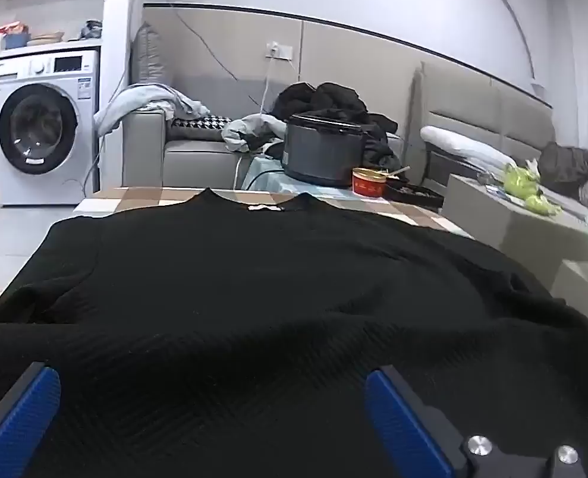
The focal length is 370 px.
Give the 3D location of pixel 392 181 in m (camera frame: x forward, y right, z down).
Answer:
(1.398, 0.393, -0.224)

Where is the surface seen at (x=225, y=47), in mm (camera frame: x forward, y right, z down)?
(2445, -443, -1437)

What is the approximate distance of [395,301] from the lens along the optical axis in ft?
1.327

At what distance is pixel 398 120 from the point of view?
3.024m

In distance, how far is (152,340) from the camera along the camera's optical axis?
211 mm

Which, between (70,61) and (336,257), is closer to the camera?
(336,257)

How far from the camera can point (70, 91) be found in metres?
1.664

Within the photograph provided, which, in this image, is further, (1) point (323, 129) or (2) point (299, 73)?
(2) point (299, 73)

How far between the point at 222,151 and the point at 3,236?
48.17 inches

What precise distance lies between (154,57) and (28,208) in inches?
47.69

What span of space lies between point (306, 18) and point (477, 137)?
188.1 cm

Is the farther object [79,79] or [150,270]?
[79,79]

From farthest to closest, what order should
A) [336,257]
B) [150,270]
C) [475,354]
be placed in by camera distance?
[336,257]
[150,270]
[475,354]

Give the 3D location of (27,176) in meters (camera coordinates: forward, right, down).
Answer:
(1.755, -1.568, -0.412)

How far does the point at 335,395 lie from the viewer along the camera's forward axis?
245mm

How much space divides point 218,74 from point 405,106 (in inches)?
63.54

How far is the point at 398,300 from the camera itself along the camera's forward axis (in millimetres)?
408

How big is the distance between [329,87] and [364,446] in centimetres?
254.0

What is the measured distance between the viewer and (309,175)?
128.4 centimetres

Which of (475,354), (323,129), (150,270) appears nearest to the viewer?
(475,354)

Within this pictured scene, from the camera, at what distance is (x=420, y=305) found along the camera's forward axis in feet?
1.335

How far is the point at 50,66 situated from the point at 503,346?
2.283 meters

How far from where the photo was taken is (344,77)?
2.788 meters
